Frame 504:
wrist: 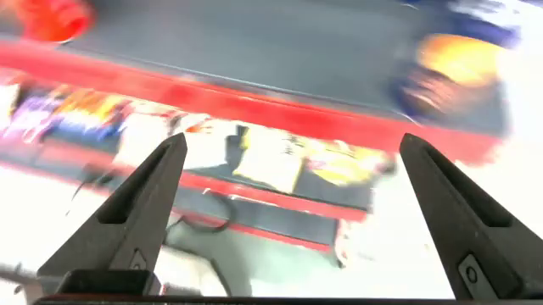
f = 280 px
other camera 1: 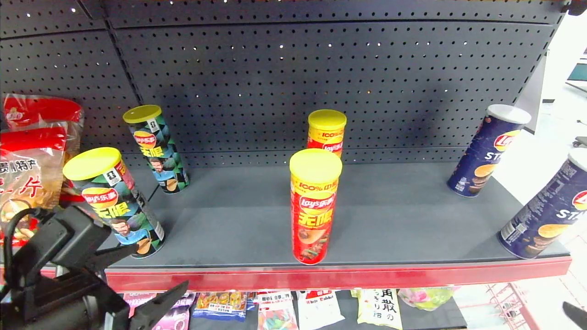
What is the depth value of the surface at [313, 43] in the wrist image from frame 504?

Along the camera's viewing axis, the surface at [313, 43] in the wrist image from frame 504 is 12.1 inches out.

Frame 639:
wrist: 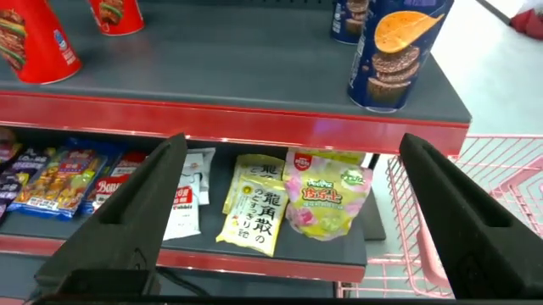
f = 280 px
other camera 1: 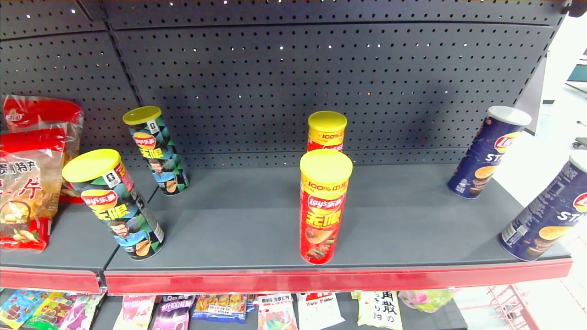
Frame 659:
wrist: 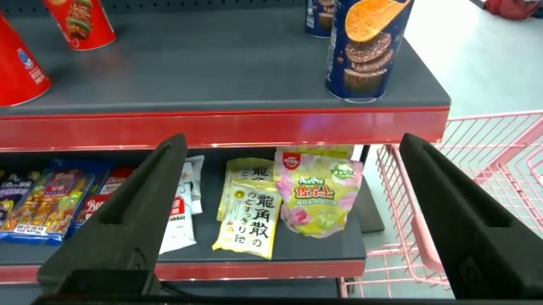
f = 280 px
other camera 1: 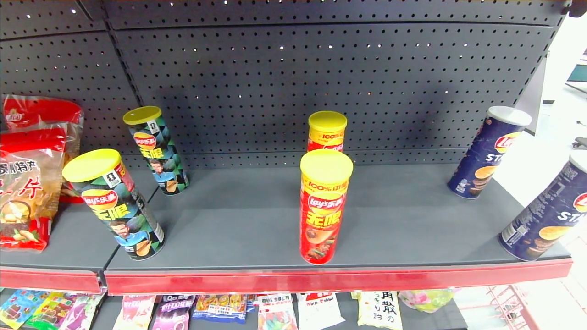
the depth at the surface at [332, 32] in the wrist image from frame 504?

The z-distance from the camera to the surface at [332, 32] in the wrist image from frame 504 is 12.4 inches.

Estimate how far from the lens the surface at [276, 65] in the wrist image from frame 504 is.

From where the picture was taken, the surface at [276, 65] in the wrist image from frame 504 is about 11.6 inches away.

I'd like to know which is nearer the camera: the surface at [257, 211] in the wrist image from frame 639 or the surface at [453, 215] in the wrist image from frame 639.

Checking the surface at [257, 211] in the wrist image from frame 639 against the surface at [453, 215] in the wrist image from frame 639, the one with less depth is the surface at [453, 215] in the wrist image from frame 639.

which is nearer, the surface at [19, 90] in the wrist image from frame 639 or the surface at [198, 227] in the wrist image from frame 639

Comparing how far the surface at [19, 90] in the wrist image from frame 639 and the surface at [198, 227] in the wrist image from frame 639 are from the camera, the nearer is the surface at [19, 90] in the wrist image from frame 639.

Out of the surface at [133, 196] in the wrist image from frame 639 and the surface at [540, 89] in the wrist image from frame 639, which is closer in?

Between the surface at [133, 196] in the wrist image from frame 639 and the surface at [540, 89] in the wrist image from frame 639, the lens is nearest to the surface at [133, 196] in the wrist image from frame 639.

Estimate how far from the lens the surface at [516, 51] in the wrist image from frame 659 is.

The camera's distance to the surface at [516, 51] in the wrist image from frame 659 comes out to 86.6 inches.

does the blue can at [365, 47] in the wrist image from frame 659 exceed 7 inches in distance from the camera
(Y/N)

Y

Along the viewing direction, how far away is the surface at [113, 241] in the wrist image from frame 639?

Seen from the camera, the surface at [113, 241] in the wrist image from frame 639 lies at a depth of 2.9 inches.

